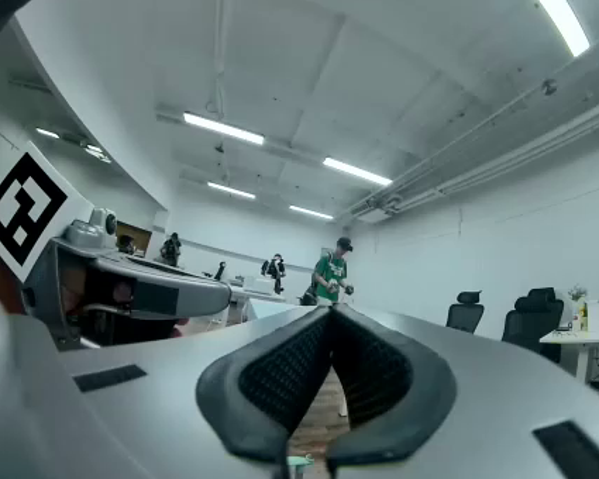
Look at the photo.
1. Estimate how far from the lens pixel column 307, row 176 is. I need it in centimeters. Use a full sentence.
Pixel column 307, row 176 appears at a camera distance of 458.8 centimeters.
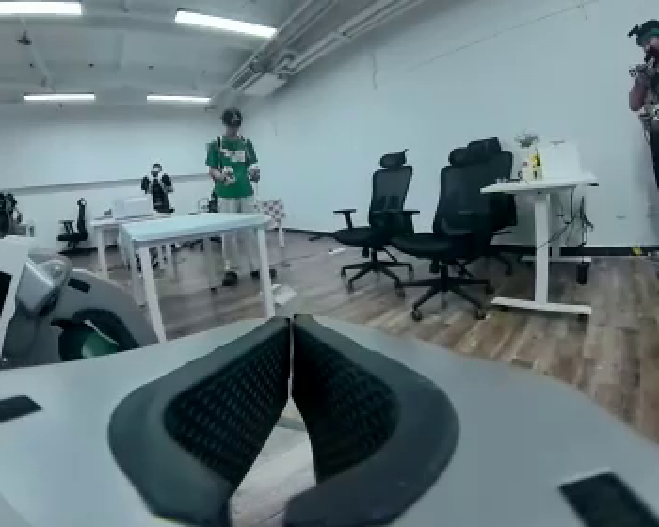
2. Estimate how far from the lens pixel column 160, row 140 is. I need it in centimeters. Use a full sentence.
Pixel column 160, row 140 appears at a camera distance of 475.8 centimeters.
